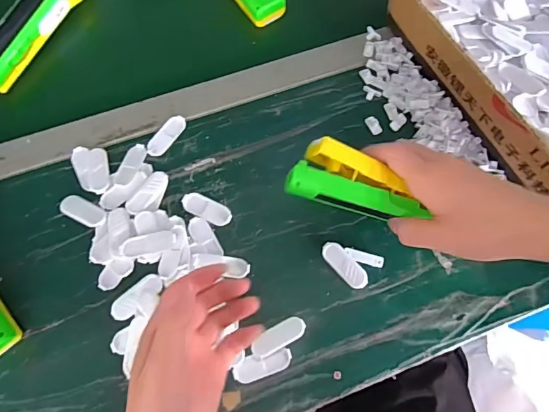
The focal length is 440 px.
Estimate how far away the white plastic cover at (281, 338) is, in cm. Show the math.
Endpoints: (251, 352), (304, 322)
Physical span ≈ 5.4 cm
Span in the image = √((304 − 251)² + (352 − 322)²) = 61 px
Depth = focal length × physical span / span in the image = 440 × 5.4 / 61 = 39.0 cm
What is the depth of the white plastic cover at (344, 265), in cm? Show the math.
Endpoints: (324, 244), (365, 287)
Physical span ≈ 5.5 cm
Span in the image = √((365 − 324)² + (287 − 244)²) = 59 px
Depth = focal length × physical span / span in the image = 440 × 5.5 / 59 = 41.0 cm
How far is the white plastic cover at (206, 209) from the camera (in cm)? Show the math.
Endpoints: (182, 197), (231, 220)
Physical span ≈ 5.3 cm
Span in the image = √((231 − 182)² + (220 − 197)²) = 54 px
Depth = focal length × physical span / span in the image = 440 × 5.3 / 54 = 43.2 cm
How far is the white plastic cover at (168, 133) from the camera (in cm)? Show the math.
Endpoints: (182, 116), (149, 155)
Physical span ≈ 5.3 cm
Span in the image = √((182 − 149)² + (155 − 116)²) = 51 px
Depth = focal length × physical span / span in the image = 440 × 5.3 / 51 = 45.7 cm
